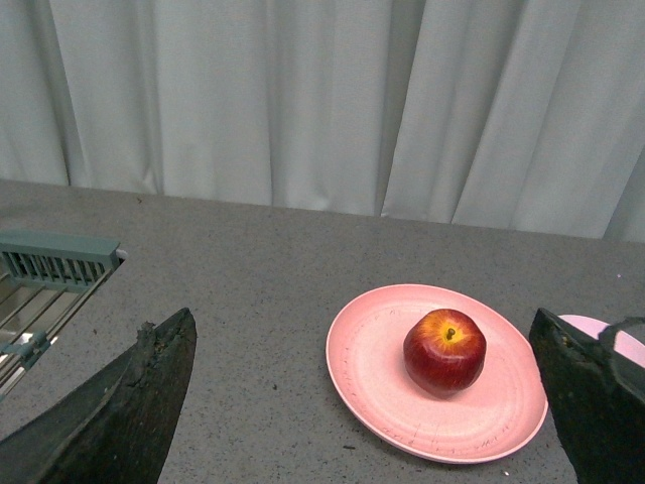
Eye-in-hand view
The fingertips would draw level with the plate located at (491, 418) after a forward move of 177 mm.
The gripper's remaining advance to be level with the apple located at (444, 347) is 202 mm.
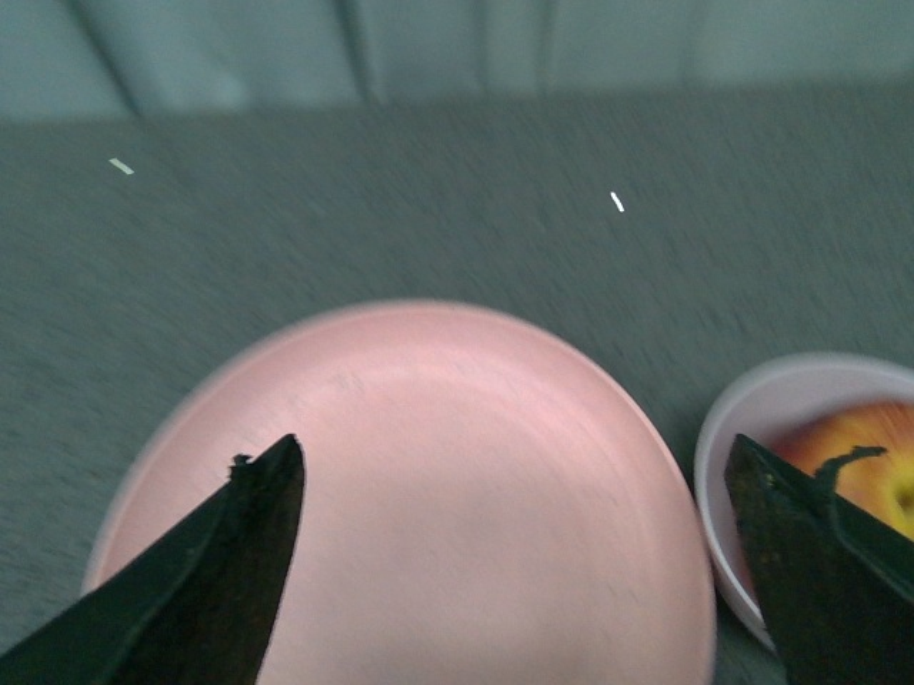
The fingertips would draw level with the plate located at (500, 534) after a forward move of 86 mm.
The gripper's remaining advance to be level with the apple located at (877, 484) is 52 mm.
